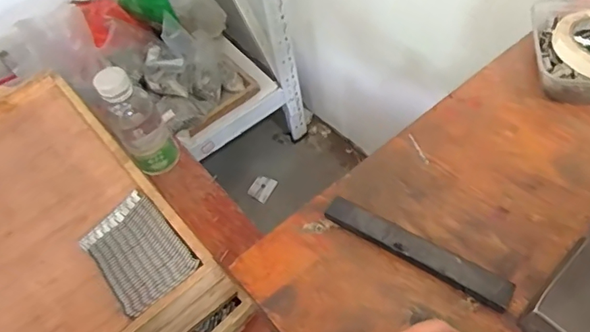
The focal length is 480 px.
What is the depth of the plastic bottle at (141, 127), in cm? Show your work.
Endpoints: (106, 67), (167, 171)
Physical size ≈ 16.5 cm
Size in pixels = √((167 - 106)² + (171 - 67)²) = 121 px
Depth = focal length × physical size / size in pixels = 480 × 16.5 / 121 = 65.5 cm
